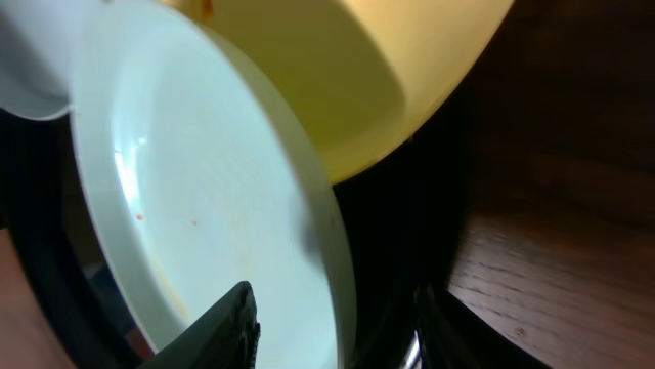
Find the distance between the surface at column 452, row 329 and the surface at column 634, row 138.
7.7 centimeters

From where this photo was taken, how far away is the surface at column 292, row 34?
13.2 centimeters

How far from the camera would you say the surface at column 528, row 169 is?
10.4 centimeters

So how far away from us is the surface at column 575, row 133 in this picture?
9.7 centimeters

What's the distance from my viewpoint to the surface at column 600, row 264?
9.9 centimeters

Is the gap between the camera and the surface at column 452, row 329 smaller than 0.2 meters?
yes

